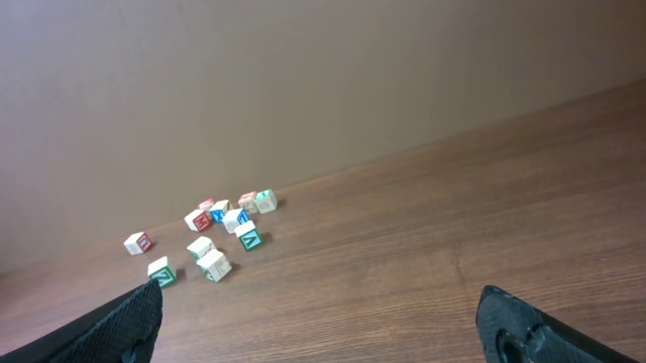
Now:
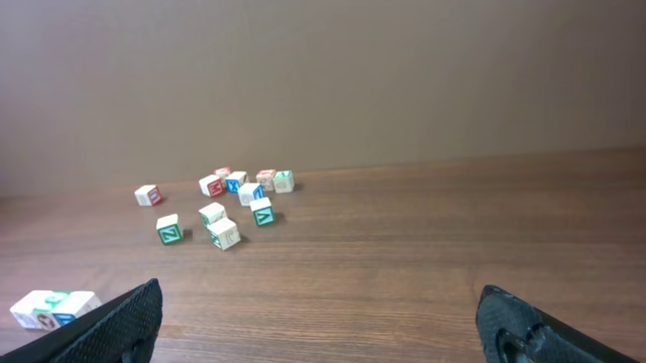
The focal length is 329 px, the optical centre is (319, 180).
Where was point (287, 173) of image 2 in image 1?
[267, 193]
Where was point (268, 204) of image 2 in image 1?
[253, 226]
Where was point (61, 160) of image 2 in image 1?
[47, 227]
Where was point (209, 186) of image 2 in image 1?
[195, 221]
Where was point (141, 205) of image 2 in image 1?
[133, 254]
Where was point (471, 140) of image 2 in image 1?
[438, 121]
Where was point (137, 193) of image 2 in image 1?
[127, 243]
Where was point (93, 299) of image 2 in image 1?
hidden
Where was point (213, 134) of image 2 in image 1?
[189, 170]
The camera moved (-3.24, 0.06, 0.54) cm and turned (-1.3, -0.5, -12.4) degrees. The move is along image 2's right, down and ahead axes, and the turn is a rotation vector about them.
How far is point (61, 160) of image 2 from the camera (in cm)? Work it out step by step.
In image 1: (47, 227)
Lens distortion: small
Corrected for the turn = (47, 227) rotated by (1.3, 0.5, 12.4) degrees = (49, 161)
Parallax in x = 49 - 61 = -12 px
Pixels from centre = 49 - 319 = -270 px
Depth = (focal length × move right - pixels from centre × move ahead) / parallax = (329 × (-3.24) - (-270) × 0.54) / (-12) = (-1065.96 - (-145.8)) / (-12) = -920.16 / (-12) = 76.7 cm
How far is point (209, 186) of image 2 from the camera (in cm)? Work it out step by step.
In image 1: (195, 221)
Lens distortion: small
Corrected for the turn = (195, 221) rotated by (1.3, 0.5, 12.4) degrees = (193, 186)
Parallax in x = 193 - 209 = -16 px
Pixels from centre = 193 - 319 = -126 px
Depth = (focal length × move right - pixels from centre × move ahead) / parallax = (329 × (-3.24) - (-126) × 0.54) / (-16) = (-1065.96 - (-68.04)) / (-16) = -997.92 / (-16) = 62.4 cm
